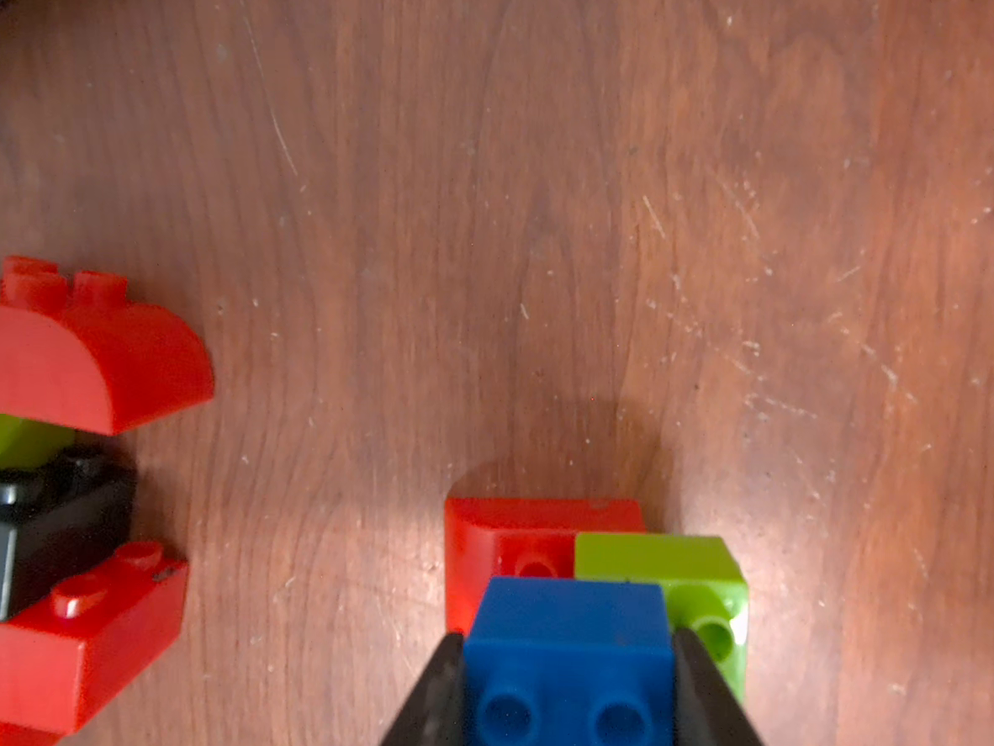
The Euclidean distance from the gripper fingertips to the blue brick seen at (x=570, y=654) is 2 centimetres.
